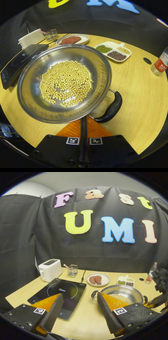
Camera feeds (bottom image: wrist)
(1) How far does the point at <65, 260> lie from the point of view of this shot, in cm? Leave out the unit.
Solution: 92.3
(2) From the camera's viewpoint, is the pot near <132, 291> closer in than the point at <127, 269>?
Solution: Yes.
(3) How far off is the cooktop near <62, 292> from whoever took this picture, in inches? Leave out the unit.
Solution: 16.3
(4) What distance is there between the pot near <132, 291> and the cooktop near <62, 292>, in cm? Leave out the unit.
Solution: 46.7
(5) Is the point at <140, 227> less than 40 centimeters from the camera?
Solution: No.
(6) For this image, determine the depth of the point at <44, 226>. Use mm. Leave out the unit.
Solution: 885
